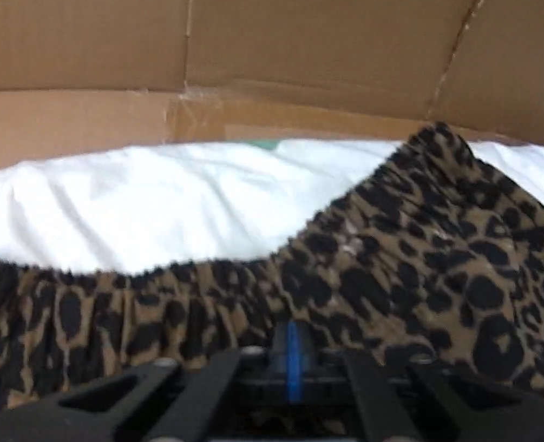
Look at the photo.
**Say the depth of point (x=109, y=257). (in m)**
0.146

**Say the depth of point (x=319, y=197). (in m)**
0.191

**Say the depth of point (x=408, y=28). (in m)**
0.243

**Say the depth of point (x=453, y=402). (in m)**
0.067

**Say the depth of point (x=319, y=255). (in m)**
0.158

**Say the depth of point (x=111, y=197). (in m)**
0.164

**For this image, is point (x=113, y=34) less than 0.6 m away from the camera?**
Yes.

